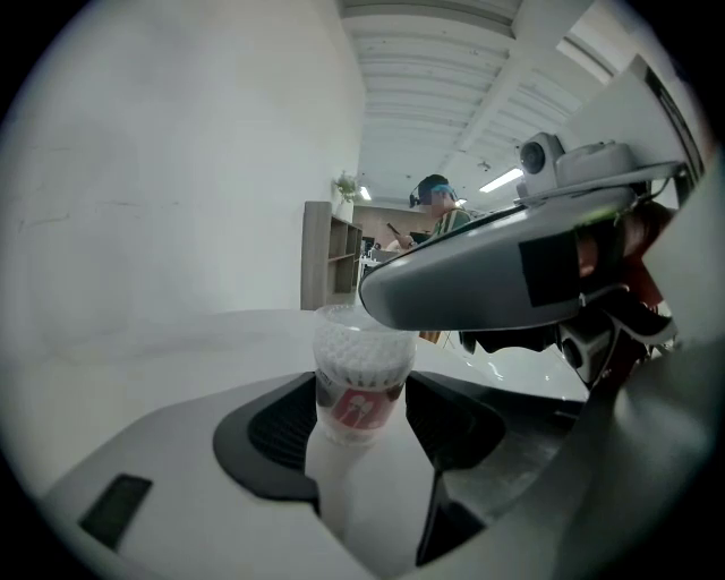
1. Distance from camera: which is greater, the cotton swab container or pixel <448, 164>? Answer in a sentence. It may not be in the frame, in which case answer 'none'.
My answer is pixel <448, 164>.
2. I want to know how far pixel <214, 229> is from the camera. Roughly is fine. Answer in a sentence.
It's roughly 329 mm from the lens.
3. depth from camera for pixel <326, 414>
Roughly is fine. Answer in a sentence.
The depth is 81 mm.
